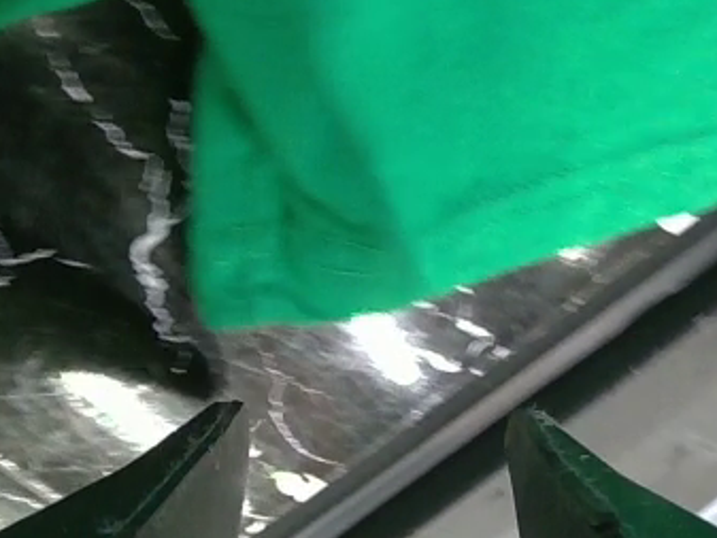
What is the distance that the fingertips are from the green t-shirt @ (509,35)?
Options: 15.3 cm | 7.1 cm | 3.3 cm
7.1 cm
